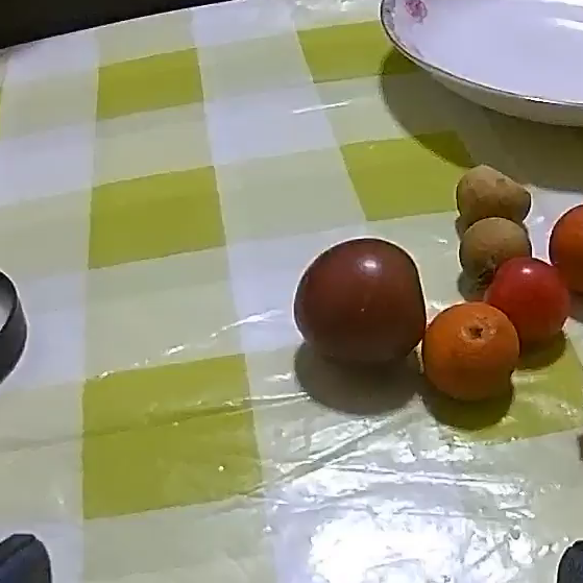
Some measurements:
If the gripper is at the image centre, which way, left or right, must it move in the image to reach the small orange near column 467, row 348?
right

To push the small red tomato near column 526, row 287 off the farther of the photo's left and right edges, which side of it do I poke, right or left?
right

